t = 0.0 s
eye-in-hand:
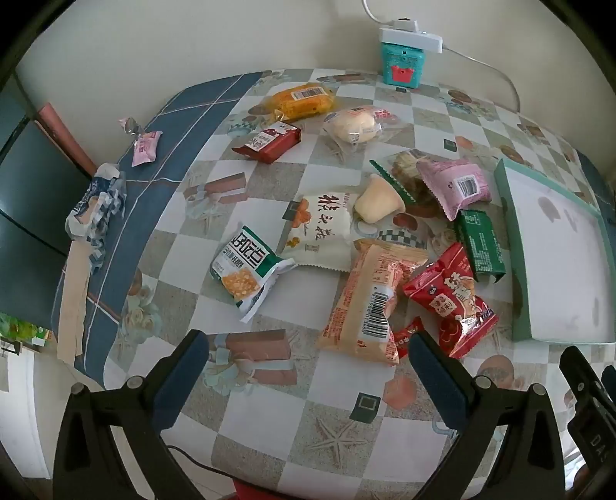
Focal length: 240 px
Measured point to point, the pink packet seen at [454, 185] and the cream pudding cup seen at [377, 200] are 7.9 cm apart.
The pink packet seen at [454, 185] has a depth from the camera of 18.3 cm.
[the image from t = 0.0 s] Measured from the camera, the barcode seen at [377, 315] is 15.8 cm away.
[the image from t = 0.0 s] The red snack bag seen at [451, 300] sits 15.5 cm from the camera.
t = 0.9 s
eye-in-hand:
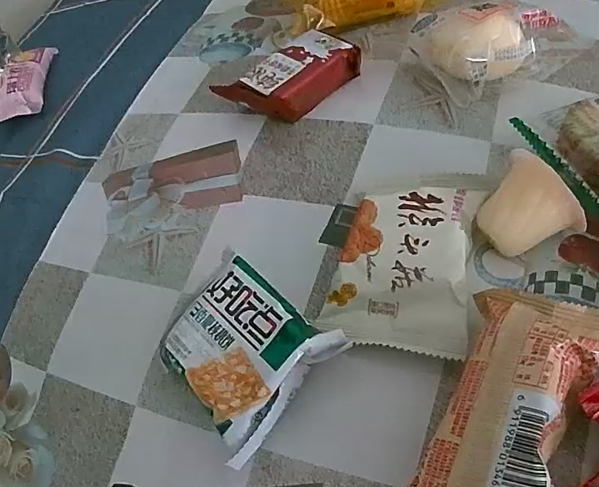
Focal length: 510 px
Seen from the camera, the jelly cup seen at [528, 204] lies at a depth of 20.3 cm.
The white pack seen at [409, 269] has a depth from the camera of 21.3 cm.
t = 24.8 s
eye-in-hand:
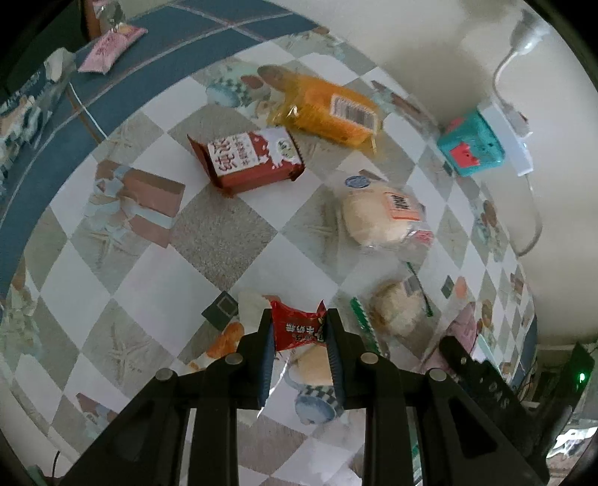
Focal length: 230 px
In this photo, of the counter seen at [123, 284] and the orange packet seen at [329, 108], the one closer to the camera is the counter.
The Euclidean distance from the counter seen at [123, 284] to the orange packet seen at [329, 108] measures 21.3 cm.
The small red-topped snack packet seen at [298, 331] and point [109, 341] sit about 14.6 cm from each other.
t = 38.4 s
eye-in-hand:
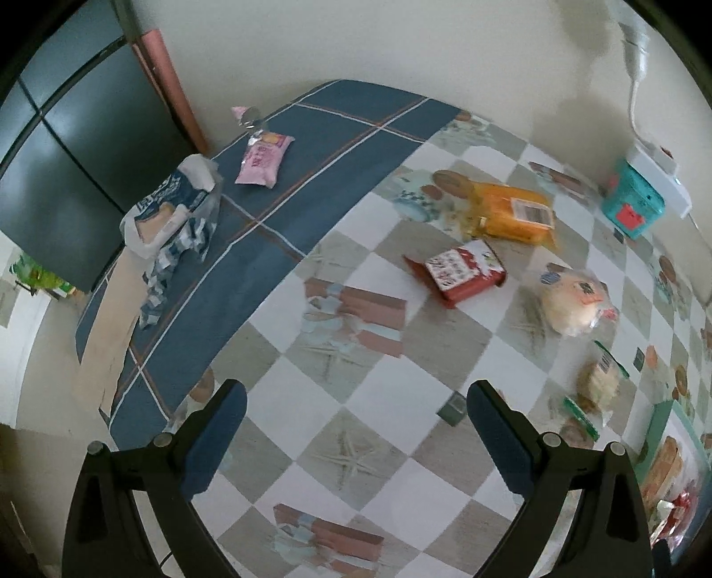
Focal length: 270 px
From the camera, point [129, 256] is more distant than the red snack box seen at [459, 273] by 7.4 cm.
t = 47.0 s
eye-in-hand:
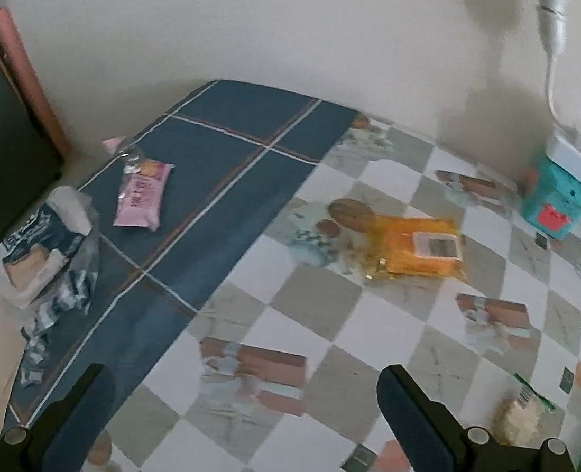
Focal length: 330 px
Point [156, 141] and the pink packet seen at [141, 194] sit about 15.4 cm from each other.
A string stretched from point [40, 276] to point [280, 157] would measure 32.0 cm.
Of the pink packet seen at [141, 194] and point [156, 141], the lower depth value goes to the pink packet seen at [141, 194].
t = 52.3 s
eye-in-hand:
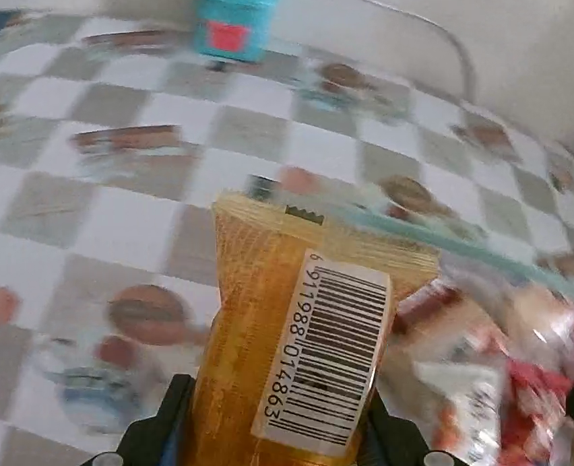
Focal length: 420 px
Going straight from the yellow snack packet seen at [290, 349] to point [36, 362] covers 20.1 cm.
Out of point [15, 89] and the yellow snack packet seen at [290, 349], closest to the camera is the yellow snack packet seen at [290, 349].
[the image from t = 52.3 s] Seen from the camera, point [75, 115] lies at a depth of 33.2 cm.
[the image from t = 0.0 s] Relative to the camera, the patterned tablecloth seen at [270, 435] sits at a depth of 16.6 cm.
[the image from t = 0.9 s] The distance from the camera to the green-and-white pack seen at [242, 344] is 20.2 cm.
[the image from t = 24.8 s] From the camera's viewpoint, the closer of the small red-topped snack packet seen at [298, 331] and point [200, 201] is the small red-topped snack packet seen at [298, 331].
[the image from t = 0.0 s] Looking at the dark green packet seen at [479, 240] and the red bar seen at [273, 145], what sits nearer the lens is the dark green packet.
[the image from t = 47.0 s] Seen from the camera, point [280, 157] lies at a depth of 40.7 cm.
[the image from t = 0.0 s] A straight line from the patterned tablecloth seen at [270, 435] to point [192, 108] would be 59.9 cm long.
